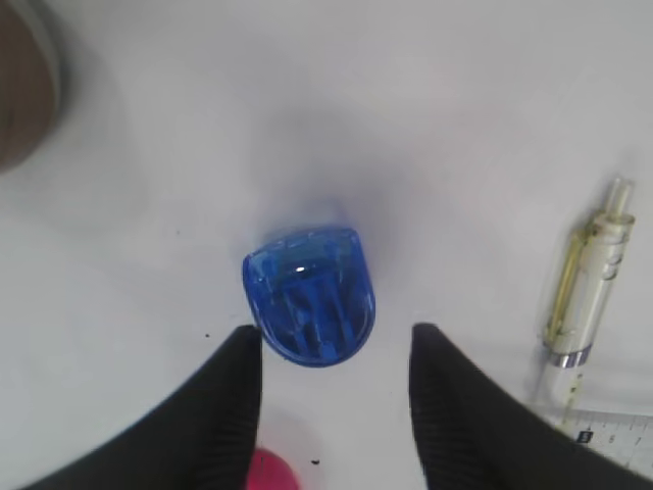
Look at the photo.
- What's the depth of the blue pencil sharpener in this frame? I need it in inches.
- 5.7 in
- In the real world, how wide is the blue pencil sharpener? I need it in inches.
- 1.4 in
